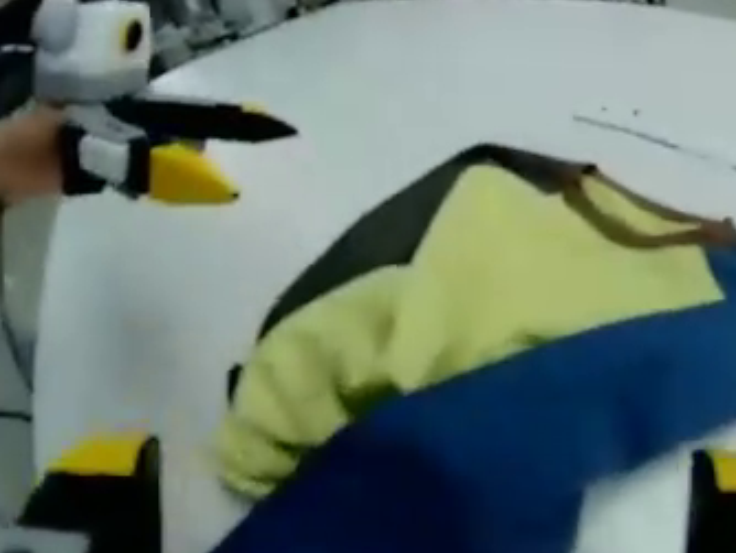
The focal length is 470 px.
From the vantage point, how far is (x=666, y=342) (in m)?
0.16

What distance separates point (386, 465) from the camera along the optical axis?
0.499 feet

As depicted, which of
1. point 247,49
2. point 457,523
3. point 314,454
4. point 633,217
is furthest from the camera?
point 247,49

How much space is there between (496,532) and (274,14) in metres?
6.16

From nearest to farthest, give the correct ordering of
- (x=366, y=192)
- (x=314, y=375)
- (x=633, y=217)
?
(x=314, y=375) < (x=633, y=217) < (x=366, y=192)

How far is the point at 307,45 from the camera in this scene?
1.11 meters

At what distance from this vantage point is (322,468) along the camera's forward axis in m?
0.16

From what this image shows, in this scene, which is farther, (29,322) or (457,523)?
(29,322)

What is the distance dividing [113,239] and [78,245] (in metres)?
0.08

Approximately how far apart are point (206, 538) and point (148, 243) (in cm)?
34.0

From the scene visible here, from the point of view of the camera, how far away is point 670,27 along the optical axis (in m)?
0.61

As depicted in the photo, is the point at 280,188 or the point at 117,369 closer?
the point at 117,369

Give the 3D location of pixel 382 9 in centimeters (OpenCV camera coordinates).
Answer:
(2.9, -85.8, 131.6)

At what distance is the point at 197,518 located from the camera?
205 mm

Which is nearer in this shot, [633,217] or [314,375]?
[314,375]

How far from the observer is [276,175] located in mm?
490

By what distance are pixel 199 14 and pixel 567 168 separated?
578.7 centimetres

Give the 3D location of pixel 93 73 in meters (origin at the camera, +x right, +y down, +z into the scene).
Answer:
(-0.168, -0.115, 0.222)

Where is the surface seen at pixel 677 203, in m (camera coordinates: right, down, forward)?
(0.225, -0.050, 0.280)

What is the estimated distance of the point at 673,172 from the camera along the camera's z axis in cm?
30.9

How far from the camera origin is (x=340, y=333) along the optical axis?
0.702ft

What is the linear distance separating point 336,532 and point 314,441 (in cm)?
4.9

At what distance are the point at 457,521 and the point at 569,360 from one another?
72 mm
